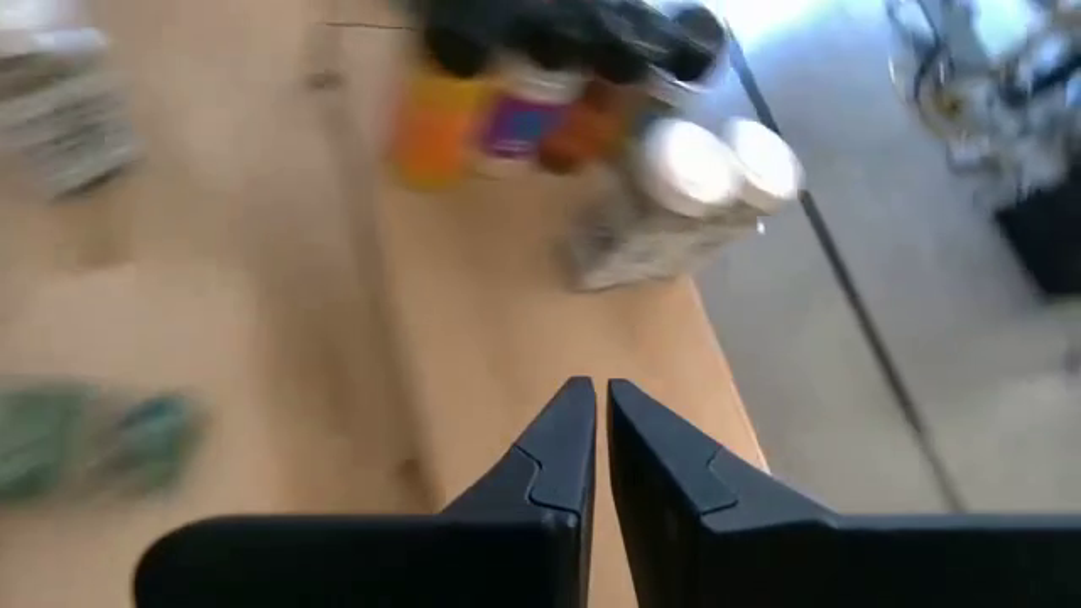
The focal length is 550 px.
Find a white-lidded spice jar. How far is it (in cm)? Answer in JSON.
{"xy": [693, 191], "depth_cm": 24.3}
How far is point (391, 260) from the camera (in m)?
0.29
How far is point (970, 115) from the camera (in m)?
2.65
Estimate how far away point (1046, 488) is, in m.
1.85
